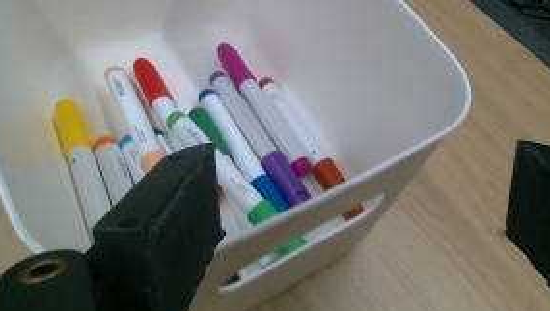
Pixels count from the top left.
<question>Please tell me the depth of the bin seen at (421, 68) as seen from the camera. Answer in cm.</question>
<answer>20.3</answer>
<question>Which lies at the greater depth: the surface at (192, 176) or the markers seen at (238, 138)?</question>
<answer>markers seen at (238, 138)</answer>
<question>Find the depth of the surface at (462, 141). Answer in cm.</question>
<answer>34.7</answer>
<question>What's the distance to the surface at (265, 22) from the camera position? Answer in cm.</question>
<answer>33.4</answer>
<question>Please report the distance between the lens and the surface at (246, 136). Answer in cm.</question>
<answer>30.1</answer>
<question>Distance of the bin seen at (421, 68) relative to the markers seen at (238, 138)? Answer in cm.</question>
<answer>13.9</answer>
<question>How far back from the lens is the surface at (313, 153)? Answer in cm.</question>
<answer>29.7</answer>
